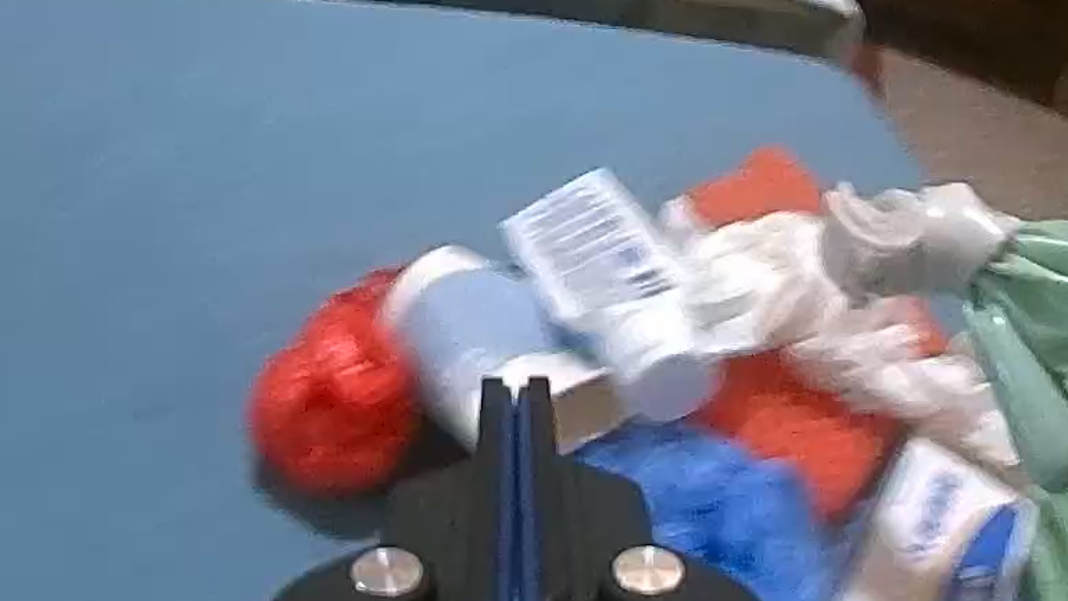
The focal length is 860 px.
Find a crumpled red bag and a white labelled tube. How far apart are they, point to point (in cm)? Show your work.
Crumpled red bag: at (336, 403), depth ~ 24.3 cm
White labelled tube: at (608, 260), depth ~ 29.3 cm
Gap across the image ~ 9.3 cm
Depth gap = 29.3 - 24.3 = 5.0 cm
Total distance = sqrt(gap across the image**2 + depth gap**2) = sqrt(9.3**2 + 5.0**2) = 10.6 cm
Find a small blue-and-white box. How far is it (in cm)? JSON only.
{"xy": [935, 523], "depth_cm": 23.4}
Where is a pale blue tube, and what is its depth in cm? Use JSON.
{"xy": [472, 331], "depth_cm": 25.5}
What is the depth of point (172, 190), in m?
0.371
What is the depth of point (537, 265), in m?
0.308
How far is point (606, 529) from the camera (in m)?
0.089
